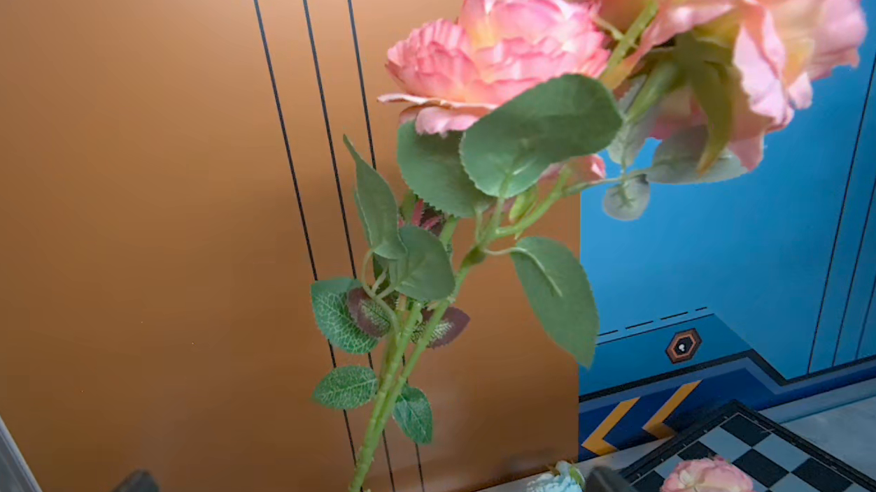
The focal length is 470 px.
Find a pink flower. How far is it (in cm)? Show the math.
Pixel: (525, 38)
Endpoints: (399, 83), (591, 7)
Span in the image = sqrt((591 - 399)**2 + (83 - 7)**2) = 206 px
True span ~ 5.7 cm
Depth = focal length * true span / span in the image = 470 * 5.7 / 206 = 13.0 cm
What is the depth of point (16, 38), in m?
0.35
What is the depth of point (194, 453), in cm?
50.0
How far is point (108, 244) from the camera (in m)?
0.41
